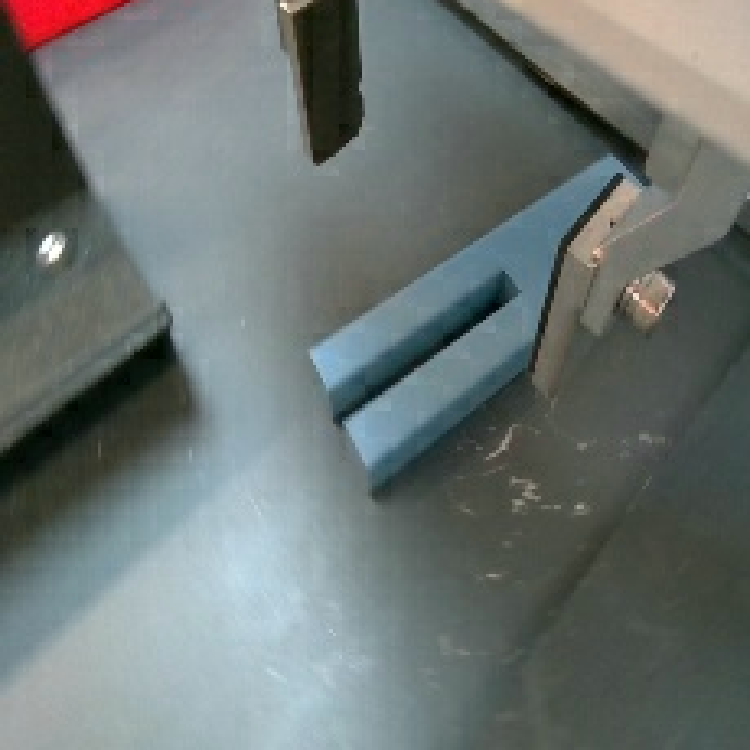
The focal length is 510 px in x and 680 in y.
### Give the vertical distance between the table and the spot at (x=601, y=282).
3 inches

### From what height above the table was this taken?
6 inches

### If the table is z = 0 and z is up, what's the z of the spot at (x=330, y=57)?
3 inches

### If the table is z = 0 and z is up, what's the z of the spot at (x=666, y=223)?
4 inches

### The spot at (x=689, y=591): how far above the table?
1 inch

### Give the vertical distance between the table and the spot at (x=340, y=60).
3 inches

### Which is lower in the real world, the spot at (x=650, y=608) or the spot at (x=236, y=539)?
the spot at (x=236, y=539)

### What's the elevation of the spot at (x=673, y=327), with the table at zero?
0 inches

